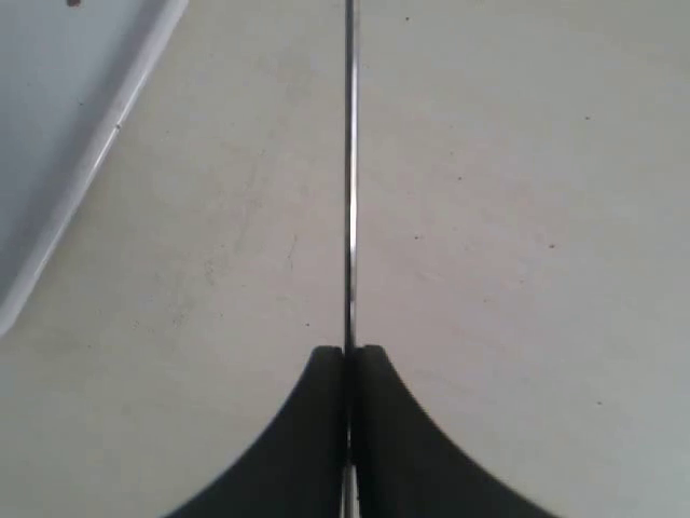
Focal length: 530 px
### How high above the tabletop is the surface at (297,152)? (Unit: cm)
0.0 cm

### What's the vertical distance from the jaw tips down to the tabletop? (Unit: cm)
7.7 cm

